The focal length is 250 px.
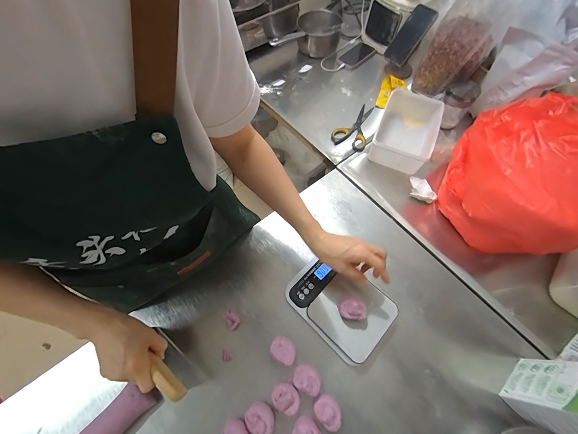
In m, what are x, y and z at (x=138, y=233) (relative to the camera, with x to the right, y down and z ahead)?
(-0.194, 0.021, 0.318)

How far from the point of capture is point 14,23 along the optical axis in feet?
0.463

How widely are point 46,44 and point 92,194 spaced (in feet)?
0.389

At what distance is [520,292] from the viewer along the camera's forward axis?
556 millimetres

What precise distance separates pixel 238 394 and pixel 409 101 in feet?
2.740

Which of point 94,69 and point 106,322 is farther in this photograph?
point 106,322

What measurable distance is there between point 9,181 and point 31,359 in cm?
148.8

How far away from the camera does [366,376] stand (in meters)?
0.478

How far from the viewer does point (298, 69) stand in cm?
87.8

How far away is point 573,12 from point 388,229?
2.264ft

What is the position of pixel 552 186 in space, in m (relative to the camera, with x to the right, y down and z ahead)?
(0.470, -0.054, 0.441)

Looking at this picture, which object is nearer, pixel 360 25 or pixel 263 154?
pixel 263 154

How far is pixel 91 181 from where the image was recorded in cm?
21.9

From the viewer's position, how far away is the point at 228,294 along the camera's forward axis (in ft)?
1.750

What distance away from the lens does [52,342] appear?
1.158 meters

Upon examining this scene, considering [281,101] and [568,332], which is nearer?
[568,332]

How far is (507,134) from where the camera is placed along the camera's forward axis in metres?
0.485

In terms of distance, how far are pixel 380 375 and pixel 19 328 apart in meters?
1.599

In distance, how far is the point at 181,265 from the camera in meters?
0.432

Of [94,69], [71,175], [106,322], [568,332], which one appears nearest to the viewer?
[94,69]

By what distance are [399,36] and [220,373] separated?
43.72 inches

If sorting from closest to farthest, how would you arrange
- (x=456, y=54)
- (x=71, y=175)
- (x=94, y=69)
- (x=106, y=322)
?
(x=94, y=69) → (x=71, y=175) → (x=106, y=322) → (x=456, y=54)

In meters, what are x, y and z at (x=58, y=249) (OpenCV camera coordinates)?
(-0.233, 0.032, 0.249)
